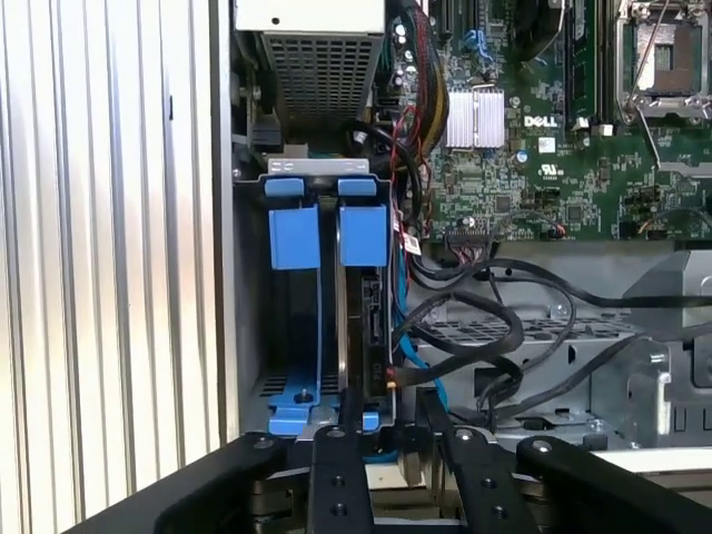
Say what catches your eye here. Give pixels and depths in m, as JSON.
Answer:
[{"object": "disk", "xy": [365, 324], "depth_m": 0.201}]

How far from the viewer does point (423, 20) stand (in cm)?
25.8

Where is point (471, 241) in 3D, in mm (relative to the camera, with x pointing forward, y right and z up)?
(334, 88, 23)

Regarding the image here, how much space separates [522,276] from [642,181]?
0.402 ft

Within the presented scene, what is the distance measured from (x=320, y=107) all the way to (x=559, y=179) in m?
0.20

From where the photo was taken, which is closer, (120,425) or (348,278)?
(348,278)

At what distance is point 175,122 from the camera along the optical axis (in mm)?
339

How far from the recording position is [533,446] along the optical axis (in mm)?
110

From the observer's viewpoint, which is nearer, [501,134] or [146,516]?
[146,516]

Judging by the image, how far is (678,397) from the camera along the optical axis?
0.27 m

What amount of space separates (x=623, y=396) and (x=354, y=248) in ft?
0.55

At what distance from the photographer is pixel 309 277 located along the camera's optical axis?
1.091ft

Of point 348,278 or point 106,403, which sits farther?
point 106,403

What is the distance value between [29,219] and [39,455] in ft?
0.59

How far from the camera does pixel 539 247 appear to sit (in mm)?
354

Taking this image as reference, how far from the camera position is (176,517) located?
8.3 cm

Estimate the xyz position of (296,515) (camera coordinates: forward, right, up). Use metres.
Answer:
(0.106, -0.014, -0.059)

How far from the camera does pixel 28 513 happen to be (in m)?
0.33
